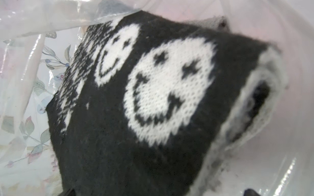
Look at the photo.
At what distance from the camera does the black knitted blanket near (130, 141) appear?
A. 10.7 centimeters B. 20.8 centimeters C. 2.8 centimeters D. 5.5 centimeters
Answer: A
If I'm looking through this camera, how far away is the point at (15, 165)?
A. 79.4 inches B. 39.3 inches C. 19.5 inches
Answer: C
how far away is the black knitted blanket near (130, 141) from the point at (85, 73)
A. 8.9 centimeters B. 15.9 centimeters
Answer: B
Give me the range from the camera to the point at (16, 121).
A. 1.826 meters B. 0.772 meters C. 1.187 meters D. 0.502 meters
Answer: D
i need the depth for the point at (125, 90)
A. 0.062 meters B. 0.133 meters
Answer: B
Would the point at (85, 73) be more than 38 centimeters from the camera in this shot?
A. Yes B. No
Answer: B
